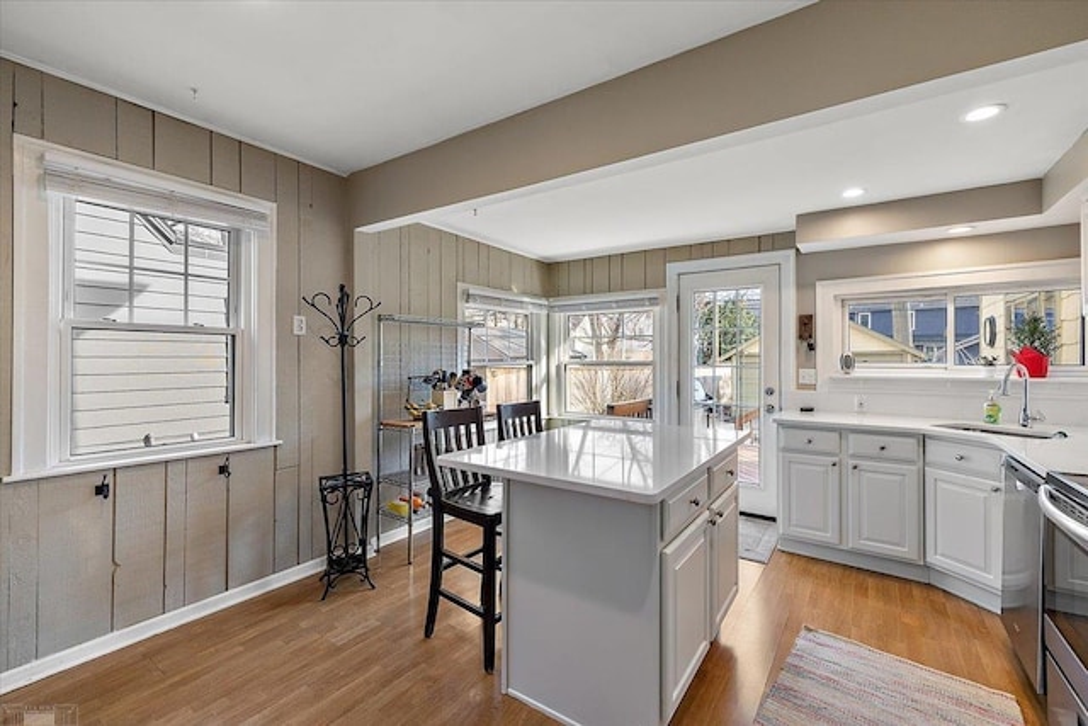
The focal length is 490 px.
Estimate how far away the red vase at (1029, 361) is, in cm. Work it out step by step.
Edges: (1014, 360), (1049, 360)
Real size: about 20.7 cm
Size in pixels = 1049 - 1014 = 35 px
Depth = focal length * real size / size in pixels = 490 * 20.7 / 35 = 289.8 cm
